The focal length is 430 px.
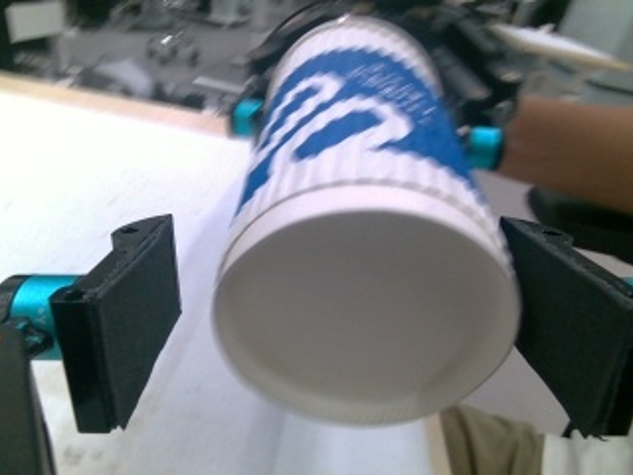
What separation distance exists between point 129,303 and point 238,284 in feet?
0.068

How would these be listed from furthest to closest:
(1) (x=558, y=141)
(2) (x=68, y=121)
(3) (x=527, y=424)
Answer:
(2) (x=68, y=121) > (3) (x=527, y=424) > (1) (x=558, y=141)

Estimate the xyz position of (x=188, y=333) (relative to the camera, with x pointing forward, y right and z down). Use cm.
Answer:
(24.6, -7.4, 5.6)

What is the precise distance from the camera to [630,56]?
4.144m

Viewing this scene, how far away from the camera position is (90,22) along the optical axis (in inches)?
135.60

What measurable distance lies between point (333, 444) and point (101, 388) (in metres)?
0.163

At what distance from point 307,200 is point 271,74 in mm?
119

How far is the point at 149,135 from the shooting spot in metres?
0.462

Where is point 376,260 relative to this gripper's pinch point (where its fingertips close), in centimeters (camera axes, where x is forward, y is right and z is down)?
(-2.8, 0.7, -0.2)

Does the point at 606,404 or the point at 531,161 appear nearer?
the point at 606,404

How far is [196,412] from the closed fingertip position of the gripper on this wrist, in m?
0.138

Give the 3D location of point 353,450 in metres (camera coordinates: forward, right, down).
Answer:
(0.208, 0.017, 0.103)

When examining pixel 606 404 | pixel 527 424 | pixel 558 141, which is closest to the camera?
pixel 606 404

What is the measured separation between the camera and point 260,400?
219mm

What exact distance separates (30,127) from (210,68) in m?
2.863

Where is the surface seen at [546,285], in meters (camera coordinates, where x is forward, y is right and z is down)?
(0.085, 0.044, 0.009)

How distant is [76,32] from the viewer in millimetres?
3182

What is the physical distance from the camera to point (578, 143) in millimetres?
301

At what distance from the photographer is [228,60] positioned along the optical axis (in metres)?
3.335

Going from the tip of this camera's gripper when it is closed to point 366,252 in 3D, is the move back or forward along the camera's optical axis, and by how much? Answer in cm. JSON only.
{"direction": "back", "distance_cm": 2.9}

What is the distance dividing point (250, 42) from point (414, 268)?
4.414 m

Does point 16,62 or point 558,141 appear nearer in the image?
point 558,141

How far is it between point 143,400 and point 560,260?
7.66 inches

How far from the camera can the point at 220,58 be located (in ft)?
10.929

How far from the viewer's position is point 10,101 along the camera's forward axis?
1.542 feet

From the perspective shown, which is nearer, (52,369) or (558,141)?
(52,369)

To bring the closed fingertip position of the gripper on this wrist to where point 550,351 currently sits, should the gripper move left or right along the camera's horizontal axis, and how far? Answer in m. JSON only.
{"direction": "right", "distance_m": 0.040}
